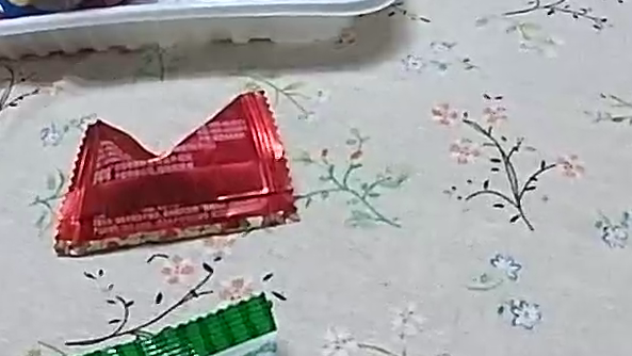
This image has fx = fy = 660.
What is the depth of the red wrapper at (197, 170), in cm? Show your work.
Physical size ≈ 6.9 cm
Edges: (66, 196), (284, 154)
Apparent size = √((284 - 66)² + (196 - 154)²) = 222 px
Depth = focal length × physical size / apparent size = 660 × 6.9 / 222 = 20.5 cm
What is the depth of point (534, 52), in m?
0.218
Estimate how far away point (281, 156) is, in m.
0.194
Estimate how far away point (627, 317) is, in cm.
15.3
